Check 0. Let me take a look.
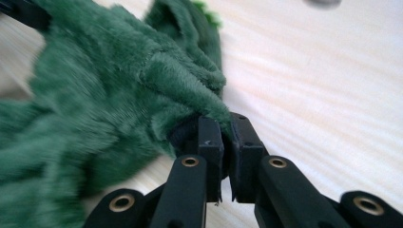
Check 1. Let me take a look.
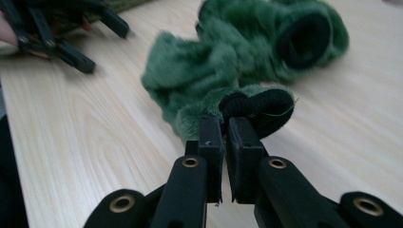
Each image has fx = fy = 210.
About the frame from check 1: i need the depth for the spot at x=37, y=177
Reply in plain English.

The camera sees the spot at x=37, y=177 at a depth of 17.6cm.

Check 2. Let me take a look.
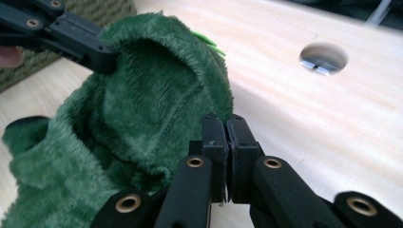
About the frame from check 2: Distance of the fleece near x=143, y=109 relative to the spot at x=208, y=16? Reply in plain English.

distance from the spot at x=208, y=16 to the fleece near x=143, y=109 is roughly 22.7cm

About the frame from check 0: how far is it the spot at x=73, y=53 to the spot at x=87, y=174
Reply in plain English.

The 3D distance between the spot at x=73, y=53 and the spot at x=87, y=174 comes to 6.5cm.

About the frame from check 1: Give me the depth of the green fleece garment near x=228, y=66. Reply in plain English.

Judging by eye, the green fleece garment near x=228, y=66 is 17.9cm from the camera.

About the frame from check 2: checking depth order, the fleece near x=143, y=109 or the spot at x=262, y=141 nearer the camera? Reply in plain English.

When the fleece near x=143, y=109 and the spot at x=262, y=141 are compared by distance to the camera, the closer is the fleece near x=143, y=109.

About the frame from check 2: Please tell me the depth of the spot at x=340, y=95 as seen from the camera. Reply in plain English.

The range from the camera to the spot at x=340, y=95 is 20.5cm.

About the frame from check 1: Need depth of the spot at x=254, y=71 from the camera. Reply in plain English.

The spot at x=254, y=71 is at a depth of 20.6cm.

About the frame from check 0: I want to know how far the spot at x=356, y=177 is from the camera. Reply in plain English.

Seen from the camera, the spot at x=356, y=177 lies at a depth of 14.2cm.

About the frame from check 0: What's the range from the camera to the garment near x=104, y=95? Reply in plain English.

The image puts the garment near x=104, y=95 at a depth of 10.4cm.

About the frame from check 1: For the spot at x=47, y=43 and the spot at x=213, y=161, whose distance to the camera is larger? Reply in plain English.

Of the spot at x=47, y=43 and the spot at x=213, y=161, the one farther from the camera is the spot at x=47, y=43.

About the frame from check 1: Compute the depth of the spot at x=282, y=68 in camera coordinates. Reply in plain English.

The distance between the lens and the spot at x=282, y=68 is 19.4cm.

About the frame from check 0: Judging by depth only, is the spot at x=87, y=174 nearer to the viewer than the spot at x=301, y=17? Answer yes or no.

Yes

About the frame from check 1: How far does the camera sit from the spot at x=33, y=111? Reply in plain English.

The spot at x=33, y=111 sits 22.8cm from the camera.

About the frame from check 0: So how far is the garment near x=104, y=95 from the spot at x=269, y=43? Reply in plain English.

From the garment near x=104, y=95 to the spot at x=269, y=43 it is 18.0cm.

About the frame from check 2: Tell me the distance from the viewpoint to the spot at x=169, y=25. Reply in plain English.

The depth of the spot at x=169, y=25 is 10.4cm.

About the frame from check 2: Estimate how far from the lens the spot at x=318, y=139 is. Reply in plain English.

Relative to the camera, the spot at x=318, y=139 sits at a depth of 18.3cm.

